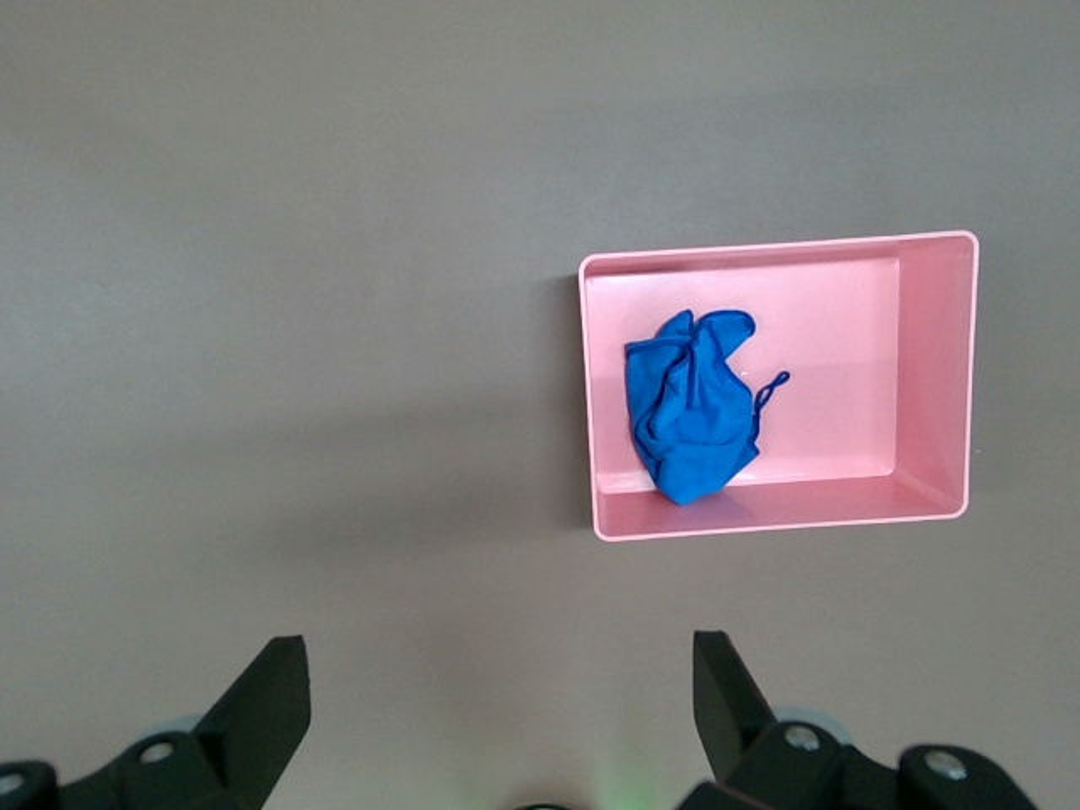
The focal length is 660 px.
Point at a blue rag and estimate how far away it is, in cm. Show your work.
Position in the image: (692, 405)
Edge pixels: (660, 328), (745, 466)
Apparent size = √((745 - 660)² + (466 - 328)²) = 162 px
Real size ≈ 15.3 cm
Distance from the camera = focal length · real size / apparent size = 660 · 15.3 / 162 = 62.3 cm
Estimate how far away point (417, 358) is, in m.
0.627
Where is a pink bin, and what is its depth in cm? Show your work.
Position in the image: (945, 507)
Edge pixels: (586, 399), (970, 375)
Apparent size = √((970 - 586)² + (399 - 375)²) = 385 px
Real size ≈ 32.7 cm
Distance from the camera = focal length · real size / apparent size = 660 · 32.7 / 385 = 56.1 cm
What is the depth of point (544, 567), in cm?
66.4
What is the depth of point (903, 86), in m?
0.581
